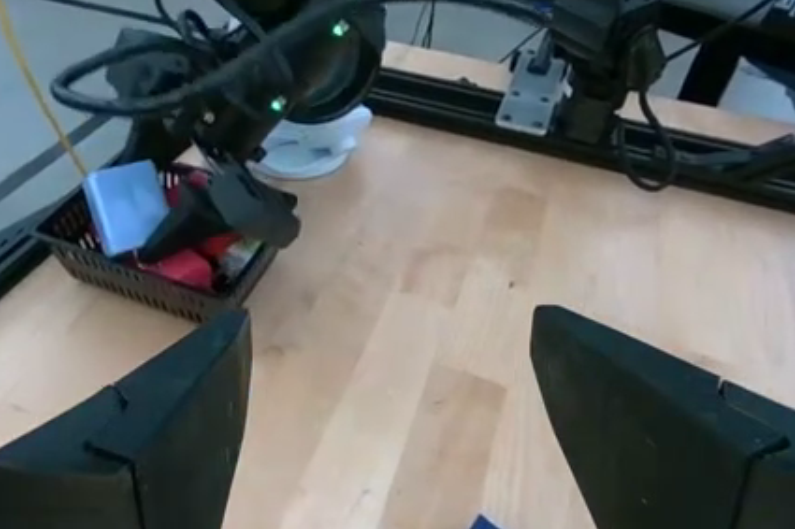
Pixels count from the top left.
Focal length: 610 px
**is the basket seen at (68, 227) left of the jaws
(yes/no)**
Yes.

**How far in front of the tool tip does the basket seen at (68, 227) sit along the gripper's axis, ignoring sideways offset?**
Around 31.3 cm.

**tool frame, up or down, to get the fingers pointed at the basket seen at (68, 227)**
Down.

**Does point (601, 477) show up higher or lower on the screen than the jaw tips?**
Lower.

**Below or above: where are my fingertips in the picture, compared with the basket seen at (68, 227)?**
Below.

